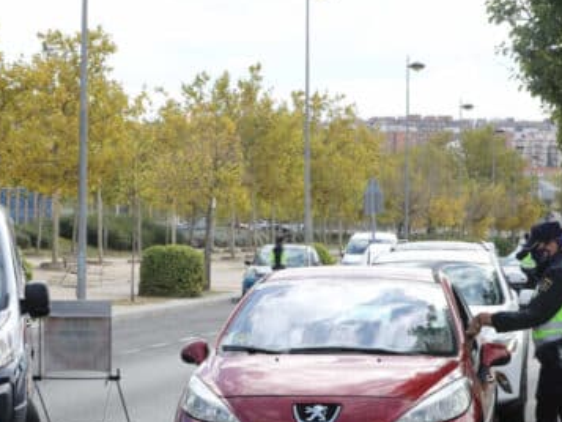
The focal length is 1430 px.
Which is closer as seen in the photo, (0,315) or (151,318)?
(0,315)

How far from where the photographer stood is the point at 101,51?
149 ft

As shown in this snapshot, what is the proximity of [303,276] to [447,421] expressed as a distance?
2.04 meters

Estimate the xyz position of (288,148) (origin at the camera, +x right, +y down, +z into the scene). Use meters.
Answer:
(0.33, -2.58, 59.49)

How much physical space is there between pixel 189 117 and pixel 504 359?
1860 inches

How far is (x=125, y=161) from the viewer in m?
47.9

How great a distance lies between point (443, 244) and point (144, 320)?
14.5 metres

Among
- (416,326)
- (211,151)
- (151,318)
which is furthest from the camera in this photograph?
(211,151)

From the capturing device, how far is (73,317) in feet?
38.1

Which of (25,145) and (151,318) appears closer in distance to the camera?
(151,318)

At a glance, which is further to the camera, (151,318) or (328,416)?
(151,318)

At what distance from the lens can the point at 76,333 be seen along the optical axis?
11702 millimetres

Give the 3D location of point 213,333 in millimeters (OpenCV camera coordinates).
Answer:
(-1182, 2134, 25047)

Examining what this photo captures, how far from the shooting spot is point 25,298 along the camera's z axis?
986 cm

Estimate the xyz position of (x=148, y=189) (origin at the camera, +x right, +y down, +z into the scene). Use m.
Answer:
(-4.19, -0.67, 45.61)

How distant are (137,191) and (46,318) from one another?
3945cm

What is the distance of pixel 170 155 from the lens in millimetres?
46910

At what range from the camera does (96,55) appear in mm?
45543

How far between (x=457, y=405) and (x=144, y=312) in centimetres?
2342

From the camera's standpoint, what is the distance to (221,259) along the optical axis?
7016 cm

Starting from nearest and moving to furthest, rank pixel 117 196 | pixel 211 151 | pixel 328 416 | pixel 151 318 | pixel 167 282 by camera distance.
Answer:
pixel 328 416 < pixel 151 318 < pixel 167 282 < pixel 211 151 < pixel 117 196

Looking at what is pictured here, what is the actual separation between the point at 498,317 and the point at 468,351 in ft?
1.73

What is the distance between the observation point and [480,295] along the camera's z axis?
1334cm
